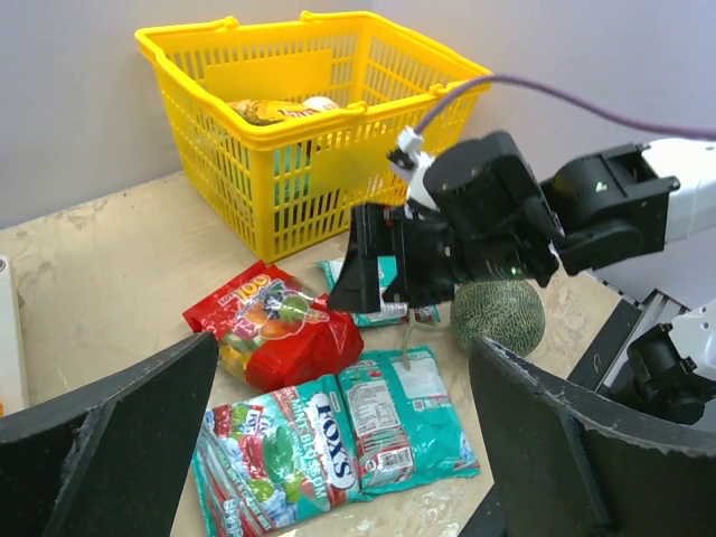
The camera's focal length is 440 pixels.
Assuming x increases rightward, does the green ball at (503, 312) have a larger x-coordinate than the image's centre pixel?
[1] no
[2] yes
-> [2] yes
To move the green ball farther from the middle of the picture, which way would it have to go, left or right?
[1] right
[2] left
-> [1] right
